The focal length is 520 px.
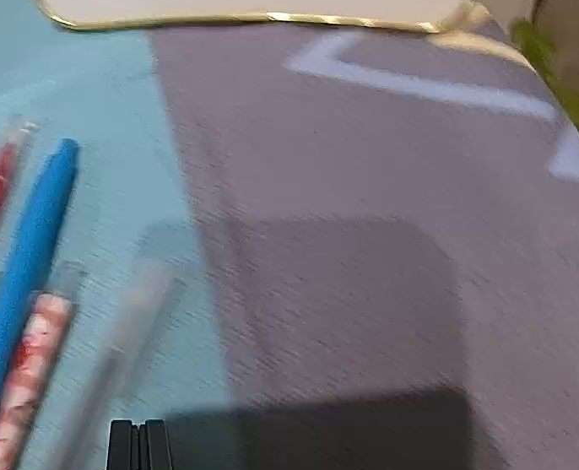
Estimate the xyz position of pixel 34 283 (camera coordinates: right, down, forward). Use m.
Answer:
(-0.074, 0.013, 0.139)

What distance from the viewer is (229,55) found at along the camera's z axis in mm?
199

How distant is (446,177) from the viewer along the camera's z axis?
0.548 ft

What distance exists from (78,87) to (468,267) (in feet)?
0.519

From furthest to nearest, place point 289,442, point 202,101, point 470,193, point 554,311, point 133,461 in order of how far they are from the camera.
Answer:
point 202,101
point 470,193
point 554,311
point 289,442
point 133,461

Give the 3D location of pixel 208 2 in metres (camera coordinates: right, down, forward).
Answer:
(-0.028, -0.099, 0.204)

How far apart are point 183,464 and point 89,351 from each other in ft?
0.138

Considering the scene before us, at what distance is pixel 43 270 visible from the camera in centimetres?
14.3

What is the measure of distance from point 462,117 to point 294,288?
93 mm

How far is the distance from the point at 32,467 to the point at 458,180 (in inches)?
6.10

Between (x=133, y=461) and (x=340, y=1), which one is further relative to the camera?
(x=340, y=1)

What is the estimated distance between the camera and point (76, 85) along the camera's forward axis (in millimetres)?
193

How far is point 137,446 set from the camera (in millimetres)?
102

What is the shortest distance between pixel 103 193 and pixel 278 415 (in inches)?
3.59

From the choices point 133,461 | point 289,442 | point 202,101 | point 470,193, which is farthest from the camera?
point 202,101

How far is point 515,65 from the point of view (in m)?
0.200

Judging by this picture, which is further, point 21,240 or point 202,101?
point 202,101

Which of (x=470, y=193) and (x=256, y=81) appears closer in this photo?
(x=470, y=193)

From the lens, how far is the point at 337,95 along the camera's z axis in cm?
18.6

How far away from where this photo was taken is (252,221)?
157mm

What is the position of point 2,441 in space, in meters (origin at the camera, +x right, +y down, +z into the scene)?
(-0.072, 0.054, 0.112)

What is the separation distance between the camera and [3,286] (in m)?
0.133

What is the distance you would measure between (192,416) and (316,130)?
103 millimetres
